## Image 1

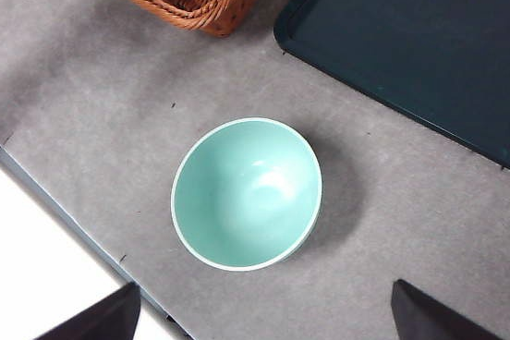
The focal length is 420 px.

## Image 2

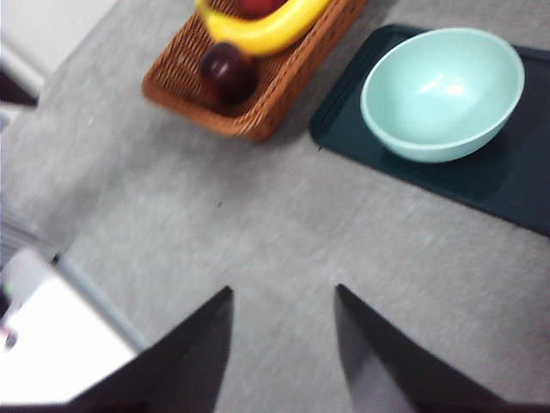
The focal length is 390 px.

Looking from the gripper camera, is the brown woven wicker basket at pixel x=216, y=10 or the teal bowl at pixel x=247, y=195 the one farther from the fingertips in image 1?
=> The brown woven wicker basket.
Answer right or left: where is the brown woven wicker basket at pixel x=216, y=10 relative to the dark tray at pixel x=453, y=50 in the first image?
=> Left.
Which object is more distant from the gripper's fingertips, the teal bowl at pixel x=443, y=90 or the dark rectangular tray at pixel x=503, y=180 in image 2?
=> The teal bowl.
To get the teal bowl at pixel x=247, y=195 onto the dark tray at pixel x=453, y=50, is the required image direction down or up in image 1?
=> Up.
